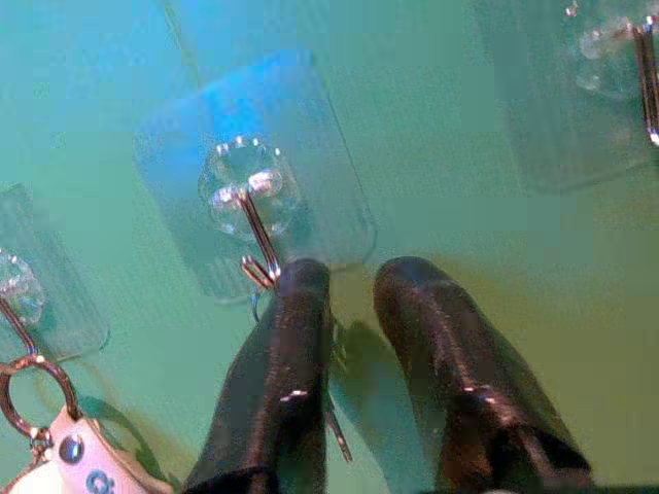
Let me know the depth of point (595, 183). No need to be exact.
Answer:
About 9 centimetres
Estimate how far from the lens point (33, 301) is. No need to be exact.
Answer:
About 13 centimetres
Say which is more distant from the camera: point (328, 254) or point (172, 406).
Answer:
Point (172, 406)
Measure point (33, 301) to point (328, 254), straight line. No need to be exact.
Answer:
About 10 centimetres
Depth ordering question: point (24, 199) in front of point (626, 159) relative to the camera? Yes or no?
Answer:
No
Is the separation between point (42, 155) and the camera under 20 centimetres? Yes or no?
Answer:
Yes
